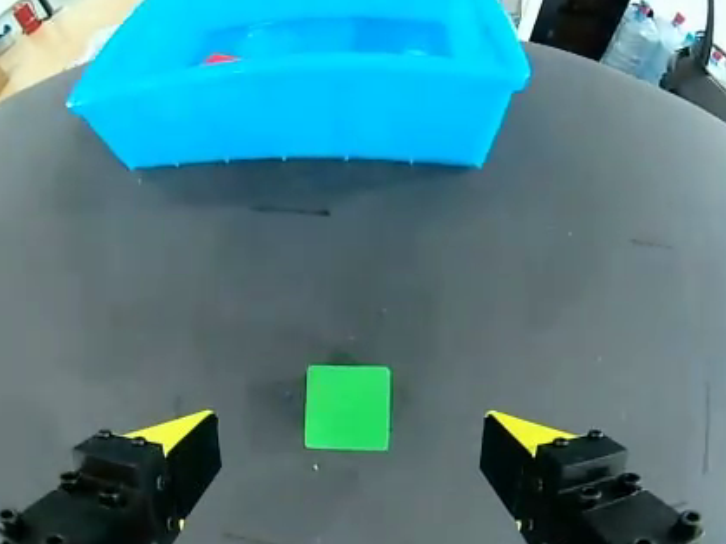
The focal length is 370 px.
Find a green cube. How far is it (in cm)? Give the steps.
Position in the image: (349, 408)
Edges: (306, 407), (392, 409)
Span in pixels = √((392 − 306)² + (409 − 407)²) = 86 px
Actual span ≈ 2.9 cm
Depth = focal length × actual span ÷ span in pixels = 370 × 2.9 ÷ 86 = 12.5 cm
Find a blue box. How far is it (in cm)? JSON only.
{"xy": [291, 120], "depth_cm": 15.7}
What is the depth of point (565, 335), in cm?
15.3
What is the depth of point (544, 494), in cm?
7.0
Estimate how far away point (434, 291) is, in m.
0.161
